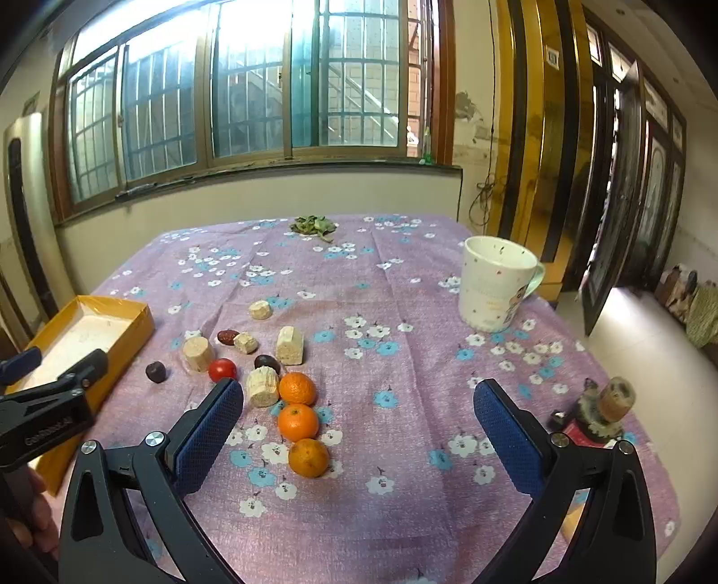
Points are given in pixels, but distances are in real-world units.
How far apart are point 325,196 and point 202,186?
0.656m

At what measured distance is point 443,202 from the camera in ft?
4.526

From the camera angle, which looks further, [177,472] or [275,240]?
[275,240]

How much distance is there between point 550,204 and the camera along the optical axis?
1.056 meters

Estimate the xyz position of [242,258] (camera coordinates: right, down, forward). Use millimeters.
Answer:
(-235, -84, 528)

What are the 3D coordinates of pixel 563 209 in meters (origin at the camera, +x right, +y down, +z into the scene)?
(1.066, -0.464, 1.070)

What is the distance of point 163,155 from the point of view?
1.218 meters

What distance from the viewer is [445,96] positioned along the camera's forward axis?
106.4cm

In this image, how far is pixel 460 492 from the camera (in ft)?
0.546

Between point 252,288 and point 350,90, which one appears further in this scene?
point 350,90

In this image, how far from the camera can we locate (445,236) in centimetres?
61.7

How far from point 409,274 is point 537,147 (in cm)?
112.7

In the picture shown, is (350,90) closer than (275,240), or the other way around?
(275,240)

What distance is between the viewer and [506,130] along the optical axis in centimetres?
109.8

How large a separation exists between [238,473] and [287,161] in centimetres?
139.2

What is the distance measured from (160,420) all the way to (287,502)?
0.157 metres

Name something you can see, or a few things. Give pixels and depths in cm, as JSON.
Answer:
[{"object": "red tomato", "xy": [222, 369], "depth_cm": 25.1}, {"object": "white mug", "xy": [496, 285], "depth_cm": 29.2}, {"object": "worktop", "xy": [404, 279], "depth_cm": 45.1}]

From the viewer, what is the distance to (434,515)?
5.93 inches
